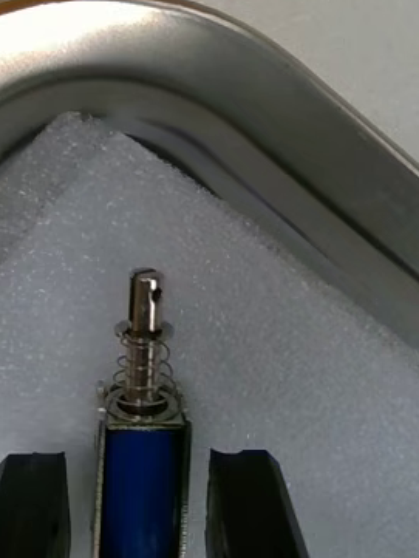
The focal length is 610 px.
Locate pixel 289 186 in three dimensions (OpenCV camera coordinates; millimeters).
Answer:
(11, -13, 86)

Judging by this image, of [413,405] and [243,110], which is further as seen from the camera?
[413,405]

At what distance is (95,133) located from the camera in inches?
3.96

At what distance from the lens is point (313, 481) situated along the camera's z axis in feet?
0.416

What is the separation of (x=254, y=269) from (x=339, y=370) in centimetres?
2.6

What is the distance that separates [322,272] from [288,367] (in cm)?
1.9

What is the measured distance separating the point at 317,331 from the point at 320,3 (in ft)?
0.194

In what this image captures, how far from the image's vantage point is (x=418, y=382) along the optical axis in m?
0.124

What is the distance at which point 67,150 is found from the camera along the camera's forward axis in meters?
0.101

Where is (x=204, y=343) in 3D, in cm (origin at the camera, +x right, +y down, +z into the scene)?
(-0.1, 1.2, 11.5)

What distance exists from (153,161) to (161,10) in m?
0.034

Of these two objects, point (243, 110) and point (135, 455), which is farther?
point (135, 455)

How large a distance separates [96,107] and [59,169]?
16mm

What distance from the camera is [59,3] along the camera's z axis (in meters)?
0.071

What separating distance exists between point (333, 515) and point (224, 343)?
4.2cm

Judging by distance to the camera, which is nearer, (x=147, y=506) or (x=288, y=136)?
(x=288, y=136)

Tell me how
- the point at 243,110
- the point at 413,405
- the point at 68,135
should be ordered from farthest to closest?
the point at 413,405, the point at 68,135, the point at 243,110

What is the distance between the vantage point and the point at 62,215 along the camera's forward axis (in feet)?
0.342

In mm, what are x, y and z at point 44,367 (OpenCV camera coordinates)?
(-30, 16, 112)

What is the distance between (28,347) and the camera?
0.110 metres

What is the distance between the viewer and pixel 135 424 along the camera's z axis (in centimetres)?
10.4

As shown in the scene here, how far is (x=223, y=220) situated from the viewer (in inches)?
4.26

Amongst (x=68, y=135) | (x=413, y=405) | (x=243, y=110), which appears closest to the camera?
(x=243, y=110)
